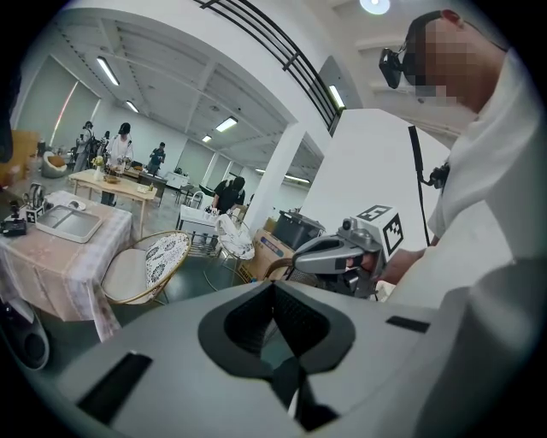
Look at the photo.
- depth reading for the spot at pixel (222, 273): 1.54 meters
- depth to the spot at pixel (208, 185): 5.00 meters
- nearer to lens (the spot at pixel (158, 188) / the spot at pixel (276, 122)): The spot at pixel (276, 122)
- camera range to the spot at pixel (318, 202): 2.28 meters
- camera range to the spot at pixel (272, 223): 4.85 meters
- the spot at pixel (340, 186) observed depth: 2.04 meters
- measured distance the spot at pixel (318, 202) to the spot at pixel (276, 122): 1.85 meters
- the spot at pixel (208, 185) ↔ the spot at pixel (158, 188) distance: 2.28 meters
